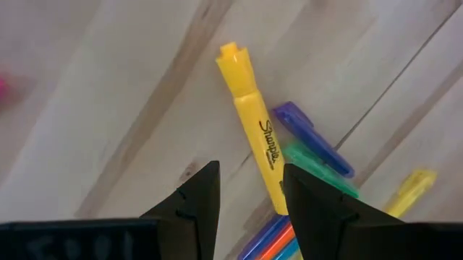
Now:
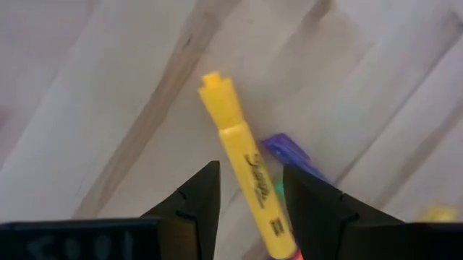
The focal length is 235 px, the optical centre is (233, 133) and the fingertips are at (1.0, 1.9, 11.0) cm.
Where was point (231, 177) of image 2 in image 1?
[244, 141]
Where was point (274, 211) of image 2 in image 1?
[281, 174]
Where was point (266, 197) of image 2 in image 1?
[275, 159]
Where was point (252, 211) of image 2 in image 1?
[262, 172]
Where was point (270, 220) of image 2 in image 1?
[277, 181]
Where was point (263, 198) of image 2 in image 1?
[273, 160]
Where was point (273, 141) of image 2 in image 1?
[282, 109]
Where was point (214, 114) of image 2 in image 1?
[230, 83]
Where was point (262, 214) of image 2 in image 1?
[271, 174]
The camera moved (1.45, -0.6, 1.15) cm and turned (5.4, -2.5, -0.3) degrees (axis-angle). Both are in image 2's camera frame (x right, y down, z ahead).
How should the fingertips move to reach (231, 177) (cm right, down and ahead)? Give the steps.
Same point in image 1: (244, 141)
Lens distortion: small
Without the rotation = (244, 141) rotated by (-5.4, 2.5, 0.3) degrees = (254, 163)
Disparity in x = 254 - 231 = 23 px
Pixels from centre = 254 - 233 = 21 px
Depth = (focal length * move right - pixels from centre * move ahead) / disparity = (235 * 1.45 - 21 * 1.15) / 23 = (340.75 - 24.15) / 23 = 316.6 / 23 = 13.8 cm
Right of the camera = (x - centre x) * depth / focal length = (231 - 233) * 13.8 / 235 = -0.1 cm
Down from the camera = (y - centre y) * depth / focal length = (177 - 133) * 13.8 / 235 = 2.6 cm
From the fingertips = (right, down, depth) - fingertips = (-0.1, 2.6, 13.8) - (1.0, 1.9, 11.0) = (-1.1, 0.7, 2.8) cm
Would the fingertips close on that exact spot? no
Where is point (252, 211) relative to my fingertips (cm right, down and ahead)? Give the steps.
Same point in image 1: (262, 172)
Lens distortion: small
Without the rotation = (262, 172) rotated by (-5.4, 2.5, 0.3) degrees = (273, 196)
Disparity in x = 273 - 252 = 21 px
Pixels from centre = 273 - 233 = 40 px
Depth = (focal length * move right - pixels from centre * move ahead) / disparity = (235 * 1.45 - 40 * 1.15) / 21 = (340.75 - 46) / 21 = 294.75 / 21 = 14.0 cm
Right of the camera = (x - centre x) * depth / focal length = (252 - 233) * 14.0 / 235 = 1.1 cm
Down from the camera = (y - centre y) * depth / focal length = (211 - 133) * 14.0 / 235 = 4.6 cm
From the fingertips = (right, down, depth) - fingertips = (1.1, 4.6, 14.0) - (1.0, 1.9, 11.0) = (0.1, 2.7, 3.0) cm
Would the fingertips close on that exact spot? no
